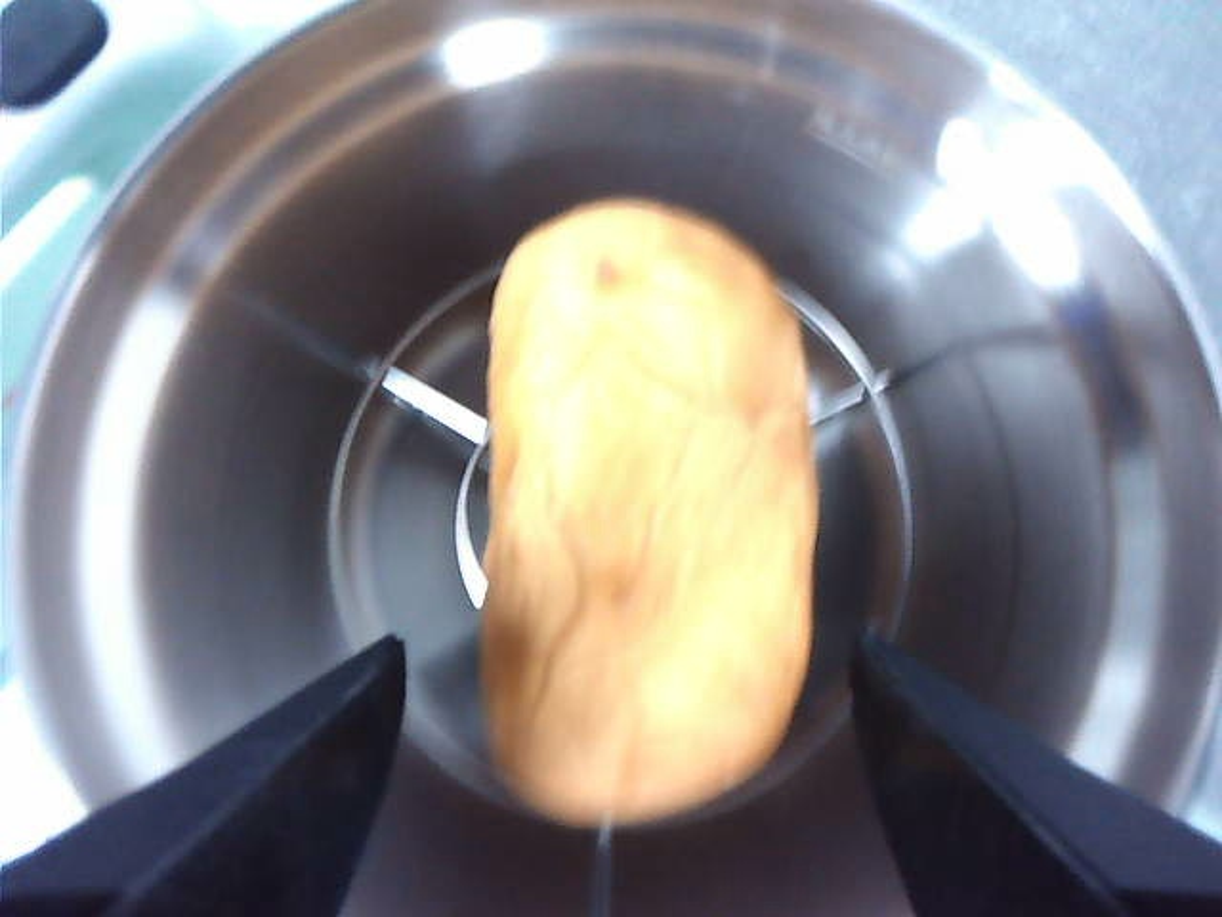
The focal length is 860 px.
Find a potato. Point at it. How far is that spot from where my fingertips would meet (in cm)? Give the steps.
Where the fingertips would meet: pixel (633, 662), depth ≈ 12.3 cm
Potato: pixel (648, 575), depth ≈ 11.1 cm
Forward = object depth − fingertip depth = 11.1 − 12.3 = -1.2 cm
Right of the fingertips ≈ 0.2 cm
Down from the fingertips ≈ -1.4 cm
Straight-line distance = √(forward² + right² + down²) = √((-1.2)² + 0.2² + (-1.4)²) = 1.9 cm
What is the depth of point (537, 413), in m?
0.11
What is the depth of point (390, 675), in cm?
11.5
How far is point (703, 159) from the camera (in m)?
0.14
